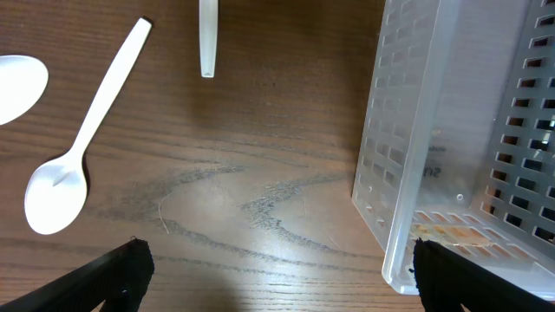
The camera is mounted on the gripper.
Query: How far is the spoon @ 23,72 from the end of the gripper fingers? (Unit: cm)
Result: 20.0 cm
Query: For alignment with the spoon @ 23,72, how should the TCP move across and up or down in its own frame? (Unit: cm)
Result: 16.1 cm left, 4.2 cm up
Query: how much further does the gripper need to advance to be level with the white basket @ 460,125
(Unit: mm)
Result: 131 mm
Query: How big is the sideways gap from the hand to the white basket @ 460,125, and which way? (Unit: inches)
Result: 5.4 in right
